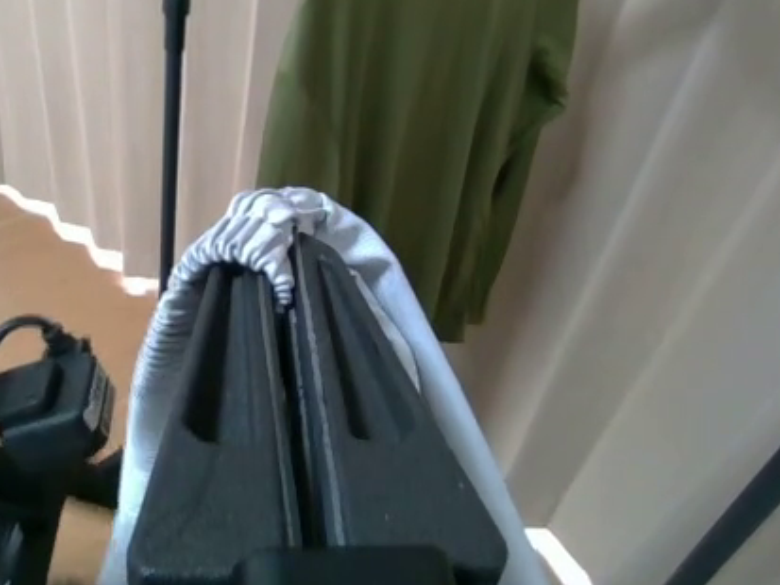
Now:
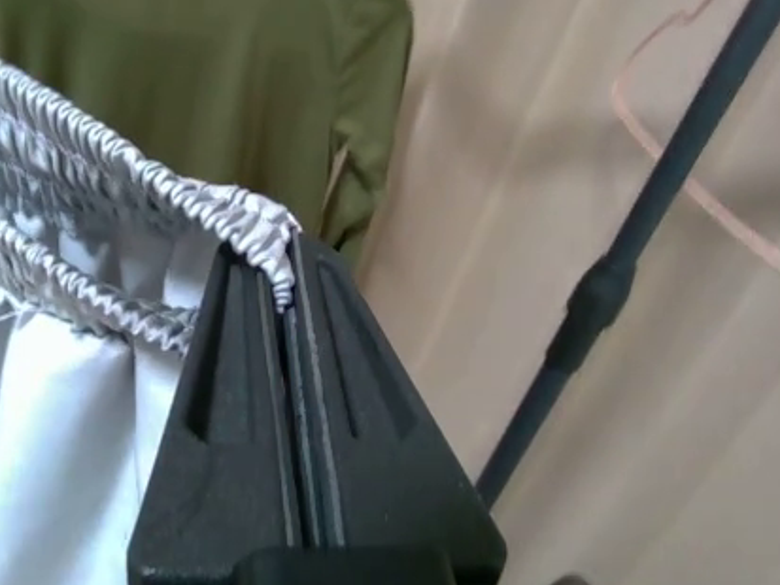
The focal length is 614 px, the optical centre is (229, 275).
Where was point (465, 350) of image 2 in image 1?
[749, 328]
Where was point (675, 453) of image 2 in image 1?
out of view
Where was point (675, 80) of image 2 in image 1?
out of view
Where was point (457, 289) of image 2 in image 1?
[745, 257]
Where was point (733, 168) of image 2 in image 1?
out of view
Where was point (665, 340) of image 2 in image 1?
out of view
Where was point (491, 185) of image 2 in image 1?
out of view
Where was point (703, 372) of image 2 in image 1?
out of view
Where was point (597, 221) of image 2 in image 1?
out of view
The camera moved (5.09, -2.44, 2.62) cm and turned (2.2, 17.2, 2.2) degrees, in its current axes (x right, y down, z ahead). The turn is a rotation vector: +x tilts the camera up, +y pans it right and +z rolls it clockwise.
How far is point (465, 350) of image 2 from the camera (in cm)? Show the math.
Match in image 1: (749, 328)
Lens distortion: too large to triangulate
Estimated depth: about 72.6 cm
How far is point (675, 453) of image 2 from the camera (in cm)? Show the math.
Match in image 1: out of view, so can't triangulate
Estimated depth: about 68.3 cm
